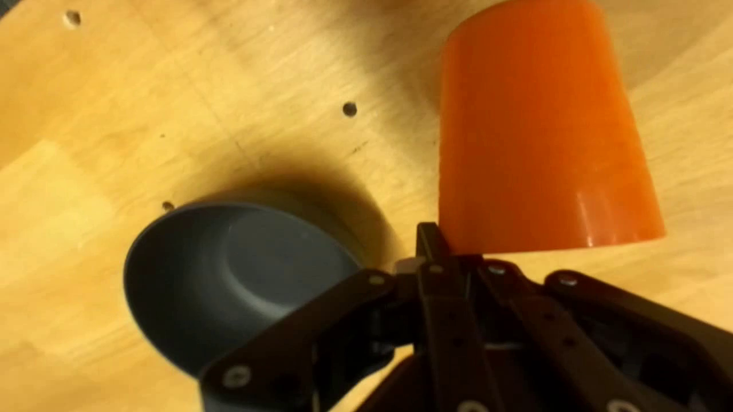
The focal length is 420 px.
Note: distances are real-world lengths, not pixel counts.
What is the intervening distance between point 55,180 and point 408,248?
0.273 metres

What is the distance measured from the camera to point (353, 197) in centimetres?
29.5

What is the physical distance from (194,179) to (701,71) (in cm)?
32.2

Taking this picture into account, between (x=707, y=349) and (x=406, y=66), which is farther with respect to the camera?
(x=406, y=66)

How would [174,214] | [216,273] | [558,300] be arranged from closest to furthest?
[558,300], [174,214], [216,273]

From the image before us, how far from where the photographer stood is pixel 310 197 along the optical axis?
30.0 centimetres

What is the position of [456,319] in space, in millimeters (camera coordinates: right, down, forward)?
(20, 26, 96)

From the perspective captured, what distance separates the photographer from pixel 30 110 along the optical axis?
11.60 inches

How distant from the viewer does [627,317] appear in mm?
105

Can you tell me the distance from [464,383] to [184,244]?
26.3 centimetres

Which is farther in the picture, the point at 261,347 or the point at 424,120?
the point at 424,120

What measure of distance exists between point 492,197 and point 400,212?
0.535 feet

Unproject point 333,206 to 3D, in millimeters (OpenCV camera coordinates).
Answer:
(-25, -1, 301)

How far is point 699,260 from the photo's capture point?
0.286 meters

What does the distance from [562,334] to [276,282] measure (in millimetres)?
278

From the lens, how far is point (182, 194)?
1.026 ft

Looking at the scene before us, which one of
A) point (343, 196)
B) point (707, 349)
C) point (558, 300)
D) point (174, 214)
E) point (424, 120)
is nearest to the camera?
point (707, 349)

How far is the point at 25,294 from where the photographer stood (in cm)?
38.8

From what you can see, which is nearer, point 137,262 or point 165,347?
point 137,262

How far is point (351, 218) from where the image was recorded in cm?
30.4

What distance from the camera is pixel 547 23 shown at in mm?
137

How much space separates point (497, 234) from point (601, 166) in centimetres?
3.6

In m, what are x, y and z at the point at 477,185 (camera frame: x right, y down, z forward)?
(0.036, -0.007, 0.139)
